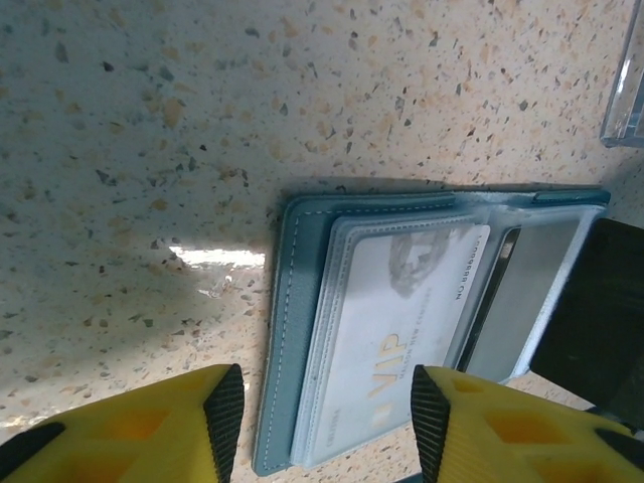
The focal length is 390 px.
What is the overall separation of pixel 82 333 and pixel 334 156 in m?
0.074

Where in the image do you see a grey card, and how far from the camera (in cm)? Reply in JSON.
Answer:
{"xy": [523, 293], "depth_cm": 16.0}

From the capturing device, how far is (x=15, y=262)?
7.7 cm

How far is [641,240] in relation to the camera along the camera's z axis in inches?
6.35

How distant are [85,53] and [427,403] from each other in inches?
3.65

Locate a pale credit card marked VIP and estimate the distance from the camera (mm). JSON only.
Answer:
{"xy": [392, 312], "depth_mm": 121}

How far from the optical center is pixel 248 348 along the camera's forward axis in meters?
0.116

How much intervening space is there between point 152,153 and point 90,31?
0.023 meters

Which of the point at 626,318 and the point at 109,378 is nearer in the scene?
the point at 109,378

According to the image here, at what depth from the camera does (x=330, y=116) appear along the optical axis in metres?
0.096

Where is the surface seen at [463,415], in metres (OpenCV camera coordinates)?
(0.024, 0.029, 0.066)

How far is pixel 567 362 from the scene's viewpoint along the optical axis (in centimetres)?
18.8

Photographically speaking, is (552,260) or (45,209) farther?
(552,260)

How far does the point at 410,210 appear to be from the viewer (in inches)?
4.45

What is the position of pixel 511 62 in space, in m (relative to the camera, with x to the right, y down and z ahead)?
(0.057, -0.053, 0.116)

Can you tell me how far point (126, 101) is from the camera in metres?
0.074

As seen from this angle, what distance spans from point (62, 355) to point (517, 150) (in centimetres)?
14.8

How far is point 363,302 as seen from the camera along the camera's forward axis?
11.3cm

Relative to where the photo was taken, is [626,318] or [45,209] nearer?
[45,209]
